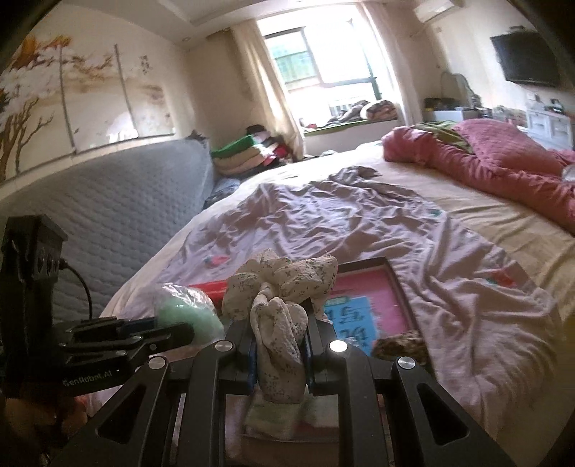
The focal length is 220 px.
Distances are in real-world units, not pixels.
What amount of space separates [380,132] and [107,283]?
10.669 feet

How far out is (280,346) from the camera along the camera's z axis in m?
0.080

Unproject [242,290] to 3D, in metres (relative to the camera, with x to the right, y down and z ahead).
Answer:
(-0.023, 0.026, 0.125)

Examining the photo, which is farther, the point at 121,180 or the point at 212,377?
the point at 121,180

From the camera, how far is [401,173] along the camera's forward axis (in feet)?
2.847

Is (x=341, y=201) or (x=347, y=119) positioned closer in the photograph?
(x=341, y=201)

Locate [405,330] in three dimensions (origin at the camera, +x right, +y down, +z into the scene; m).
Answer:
(0.174, 0.121, 0.266)

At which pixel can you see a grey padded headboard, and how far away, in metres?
[119, 212], 0.780 metres

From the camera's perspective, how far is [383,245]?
1.524 ft

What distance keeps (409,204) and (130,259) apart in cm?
106.0

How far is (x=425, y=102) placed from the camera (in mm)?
2178

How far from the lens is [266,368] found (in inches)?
3.19

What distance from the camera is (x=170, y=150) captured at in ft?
4.349

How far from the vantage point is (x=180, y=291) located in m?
0.174

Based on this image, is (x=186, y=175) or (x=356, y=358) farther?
(x=186, y=175)

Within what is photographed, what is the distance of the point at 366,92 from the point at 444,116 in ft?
4.792

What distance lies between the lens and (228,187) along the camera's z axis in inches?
63.07

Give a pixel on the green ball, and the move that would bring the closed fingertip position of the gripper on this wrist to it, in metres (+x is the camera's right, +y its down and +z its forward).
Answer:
(187,316), offset (-0.078, 0.020, 0.030)

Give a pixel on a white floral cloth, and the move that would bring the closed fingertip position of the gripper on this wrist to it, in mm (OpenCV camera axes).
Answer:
(278, 334), offset (-3, -2, -47)

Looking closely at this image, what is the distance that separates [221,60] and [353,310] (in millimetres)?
3329
